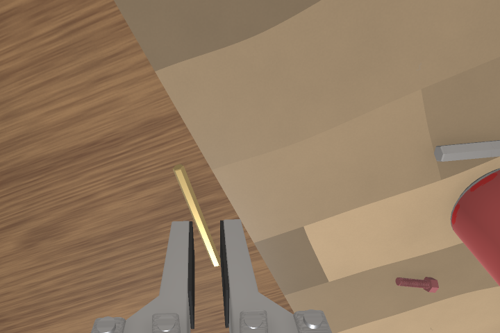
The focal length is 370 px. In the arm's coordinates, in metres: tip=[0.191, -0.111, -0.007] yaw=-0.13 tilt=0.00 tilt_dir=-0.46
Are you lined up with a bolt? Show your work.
Bolt: pixel (423, 283)
Spot straight below the gripper: (203, 161)
Gap right in the image: about 0.130 m
Gap up in the image: about -0.089 m
Image right, in the arm's axes = (cos(yaw), sin(yaw)) = (cos(-0.13), sin(-0.13)) = (0.992, -0.130)
Image up, in the arm's axes = (-sin(yaw), cos(yaw)) = (0.130, 0.992)
Move = gap right * image right + gap up * image up = 0.130 * (0.992, -0.130) + (-0.089) * (0.130, 0.992) = (0.117, -0.105) m
New position = tip + move = (0.191, -0.111) + (0.117, -0.105) = (0.308, -0.216) m
Distance to move = sqrt(0.117^2 + (-0.105)^2) = 0.157 m
Lined up (within 0.02 m)? 0.157 >= 0.02, so no
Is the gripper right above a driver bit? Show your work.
Driver bit: pixel (196, 213)
Spot straight below the gripper: (203, 161)
Gap right in the image: about -0.004 m
Gap up in the image: about -0.028 m
Image right, in the arm's axes = (cos(yaw), sin(yaw)) = (cos(-0.13), sin(-0.13)) = (0.992, -0.130)
Image up, in the arm's axes = (-sin(yaw), cos(yaw)) = (0.130, 0.992)
Move = gap right * image right + gap up * image up = -0.004 * (0.992, -0.130) + (-0.028) * (0.130, 0.992) = (-0.008, -0.027) m
New position = tip + move = (0.191, -0.111) + (-0.008, -0.027) = (0.183, -0.138) m
Distance to move = sqrt((-0.008)^2 + (-0.027)^2) = 0.028 m
Lined up (within 0.02 m)? 0.028 >= 0.02, so no
